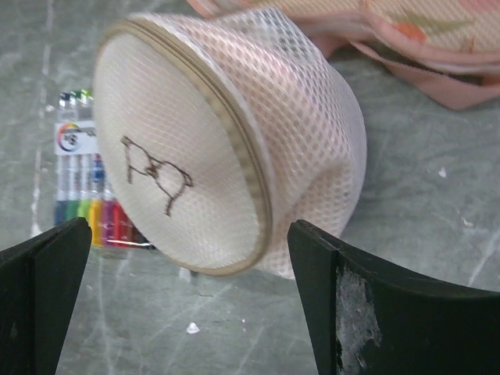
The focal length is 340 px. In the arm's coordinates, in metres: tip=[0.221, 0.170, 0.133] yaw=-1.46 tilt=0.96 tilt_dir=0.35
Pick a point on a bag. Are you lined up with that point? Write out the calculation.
Bag: pixel (461, 37)
Where the gripper would land, going straight down: (221, 222)
Offset right in the picture ≈ 0.141 m
Offset up in the picture ≈ 0.114 m
Picture right, in the arm's axes = (cos(yaw), sin(yaw)) = (cos(-1.46), sin(-1.46)) = (0.111, -0.994)
Picture up, in the arm's axes = (-sin(yaw), cos(yaw)) = (0.994, 0.111)
Move = offset right * picture right + offset up * picture up = 0.141 * (0.111, -0.994) + 0.114 * (0.994, 0.111) = (0.129, -0.127) m
New position = tip + move = (0.221, 0.170) + (0.129, -0.127) = (0.350, 0.043) m
Length of the move = sqrt(0.129^2 + (-0.127)^2) = 0.181 m
Lined up (within 0.02 m)? 0.181 >= 0.02, so no
